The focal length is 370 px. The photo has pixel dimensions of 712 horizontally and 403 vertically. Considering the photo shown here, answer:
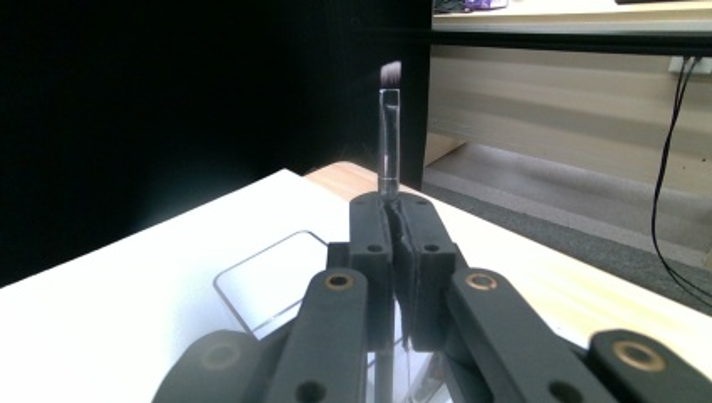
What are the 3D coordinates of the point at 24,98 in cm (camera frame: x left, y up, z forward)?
(51.7, 16.0, 56.6)

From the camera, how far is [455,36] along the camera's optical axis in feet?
3.226

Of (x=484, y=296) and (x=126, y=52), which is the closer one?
(x=484, y=296)

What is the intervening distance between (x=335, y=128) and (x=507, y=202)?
0.911m

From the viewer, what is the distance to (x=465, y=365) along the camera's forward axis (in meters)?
0.068

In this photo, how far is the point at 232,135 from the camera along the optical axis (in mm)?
810

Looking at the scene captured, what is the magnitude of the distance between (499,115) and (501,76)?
0.472 feet

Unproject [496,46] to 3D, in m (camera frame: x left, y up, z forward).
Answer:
(-0.356, 0.393, 0.921)

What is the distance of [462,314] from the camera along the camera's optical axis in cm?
6.5

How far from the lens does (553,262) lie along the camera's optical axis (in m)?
0.337

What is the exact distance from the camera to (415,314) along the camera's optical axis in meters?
0.081

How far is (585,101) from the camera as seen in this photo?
1151 millimetres

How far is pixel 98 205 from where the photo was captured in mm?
683

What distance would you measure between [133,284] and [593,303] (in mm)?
410

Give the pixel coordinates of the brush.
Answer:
(388, 133)

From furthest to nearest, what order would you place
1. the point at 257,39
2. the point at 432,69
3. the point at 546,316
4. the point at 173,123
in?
the point at 432,69
the point at 257,39
the point at 173,123
the point at 546,316

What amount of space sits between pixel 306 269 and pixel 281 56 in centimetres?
75.0

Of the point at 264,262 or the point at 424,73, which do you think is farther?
the point at 424,73
